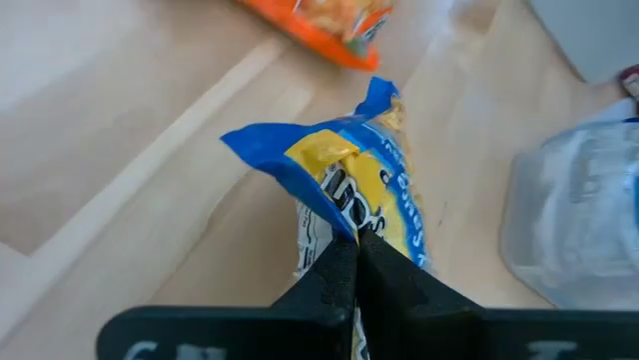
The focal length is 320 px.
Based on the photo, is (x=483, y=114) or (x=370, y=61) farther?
(x=483, y=114)

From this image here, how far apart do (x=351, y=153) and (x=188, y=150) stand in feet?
0.310

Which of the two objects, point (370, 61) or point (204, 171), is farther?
point (370, 61)

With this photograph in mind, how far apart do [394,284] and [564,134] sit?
27.2cm

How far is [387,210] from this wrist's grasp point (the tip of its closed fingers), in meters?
0.018

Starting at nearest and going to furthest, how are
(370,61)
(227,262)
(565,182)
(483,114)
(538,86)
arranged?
(227,262) < (370,61) < (565,182) < (483,114) < (538,86)

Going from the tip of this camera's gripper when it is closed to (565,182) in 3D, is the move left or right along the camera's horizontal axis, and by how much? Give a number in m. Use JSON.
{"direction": "right", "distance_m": 0.164}

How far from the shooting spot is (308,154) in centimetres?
10.5

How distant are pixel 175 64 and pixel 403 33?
0.615ft

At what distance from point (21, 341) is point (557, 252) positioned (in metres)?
0.284

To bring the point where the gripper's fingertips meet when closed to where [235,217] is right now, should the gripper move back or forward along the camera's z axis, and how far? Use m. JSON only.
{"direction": "forward", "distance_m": 0.056}

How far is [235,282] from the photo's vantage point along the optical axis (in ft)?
0.514

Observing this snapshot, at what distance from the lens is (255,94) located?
19.0 cm

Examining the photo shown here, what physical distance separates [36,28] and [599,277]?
0.331 metres

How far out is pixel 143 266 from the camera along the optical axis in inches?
5.55

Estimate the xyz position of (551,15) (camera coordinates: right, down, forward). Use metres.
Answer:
(0.276, -0.202, 0.385)

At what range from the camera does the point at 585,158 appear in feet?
0.743

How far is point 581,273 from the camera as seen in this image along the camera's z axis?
204 mm

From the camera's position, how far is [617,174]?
200 millimetres

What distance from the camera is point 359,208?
107 millimetres

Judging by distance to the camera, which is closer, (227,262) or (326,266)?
(326,266)

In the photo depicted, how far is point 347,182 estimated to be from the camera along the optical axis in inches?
4.20

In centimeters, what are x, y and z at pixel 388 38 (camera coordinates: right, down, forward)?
(5.4, -11.7, 25.9)

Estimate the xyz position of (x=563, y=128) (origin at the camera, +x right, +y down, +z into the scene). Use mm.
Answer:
(270, -61, 358)

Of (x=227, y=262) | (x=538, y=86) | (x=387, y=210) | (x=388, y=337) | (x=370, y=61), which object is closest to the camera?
(x=388, y=337)

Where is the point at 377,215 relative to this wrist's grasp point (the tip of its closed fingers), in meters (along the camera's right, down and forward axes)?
(0.009, -0.008, 0.003)

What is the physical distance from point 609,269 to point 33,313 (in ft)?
0.943
